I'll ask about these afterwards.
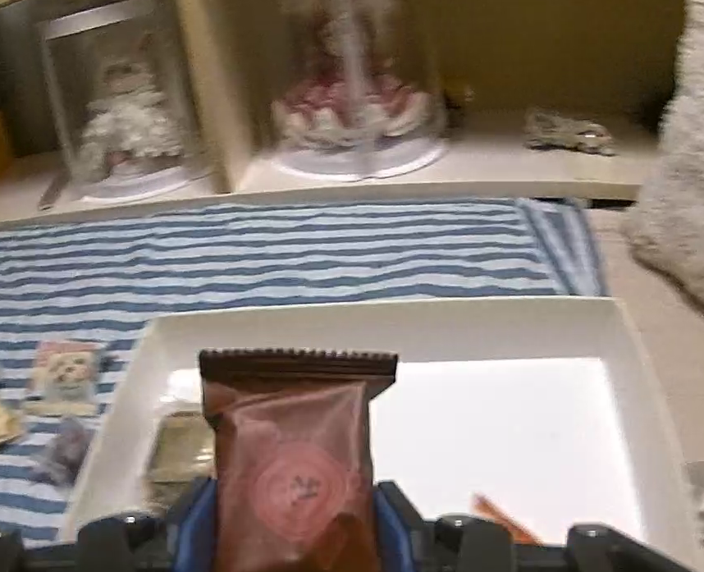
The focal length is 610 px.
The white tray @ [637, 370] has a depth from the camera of 34 centimeters.
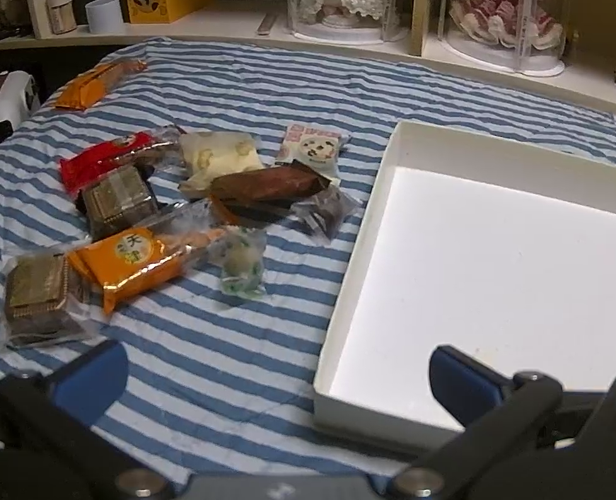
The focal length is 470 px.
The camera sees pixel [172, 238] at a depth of 34 centimeters.
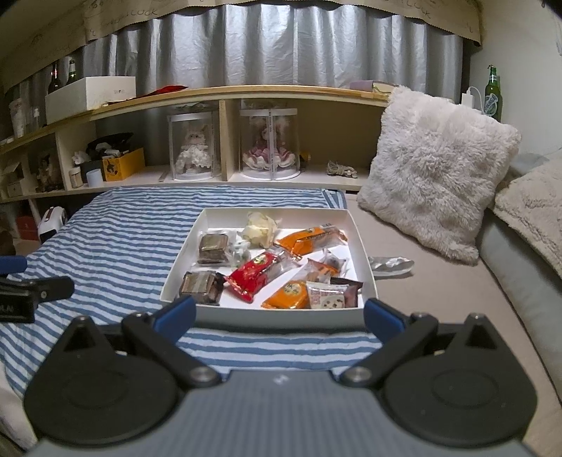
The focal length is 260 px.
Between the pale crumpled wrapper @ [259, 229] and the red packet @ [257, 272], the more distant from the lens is the pale crumpled wrapper.
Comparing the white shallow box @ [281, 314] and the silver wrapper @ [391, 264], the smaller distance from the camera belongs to the white shallow box.
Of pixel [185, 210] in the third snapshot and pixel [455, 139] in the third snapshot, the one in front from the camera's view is pixel [455, 139] in the third snapshot.
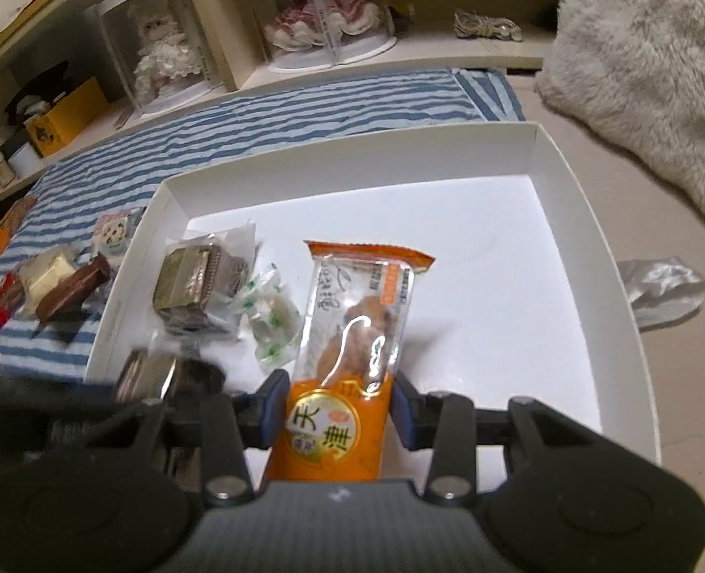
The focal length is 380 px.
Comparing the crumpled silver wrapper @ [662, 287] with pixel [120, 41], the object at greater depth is pixel [120, 41].
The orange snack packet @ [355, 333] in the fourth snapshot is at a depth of 13 centimeters.
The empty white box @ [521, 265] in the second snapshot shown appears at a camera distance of 36 centimeters.
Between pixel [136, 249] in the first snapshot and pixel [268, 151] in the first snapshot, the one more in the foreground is pixel [136, 249] in the first snapshot.
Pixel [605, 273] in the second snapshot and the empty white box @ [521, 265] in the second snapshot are 8 centimeters apart.
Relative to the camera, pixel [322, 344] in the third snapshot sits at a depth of 33 centimeters.
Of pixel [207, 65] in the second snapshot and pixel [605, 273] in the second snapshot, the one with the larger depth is pixel [207, 65] in the second snapshot.
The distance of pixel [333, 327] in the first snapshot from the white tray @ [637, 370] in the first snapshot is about 20 centimeters.
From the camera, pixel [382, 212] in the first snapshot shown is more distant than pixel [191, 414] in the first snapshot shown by 23 centimeters.
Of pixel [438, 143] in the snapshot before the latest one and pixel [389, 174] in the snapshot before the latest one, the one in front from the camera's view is pixel [438, 143] in the snapshot before the latest one.
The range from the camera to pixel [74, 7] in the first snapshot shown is 55 centimeters.
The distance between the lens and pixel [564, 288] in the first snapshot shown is 46 centimeters.
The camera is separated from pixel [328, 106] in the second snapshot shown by 50 centimeters.
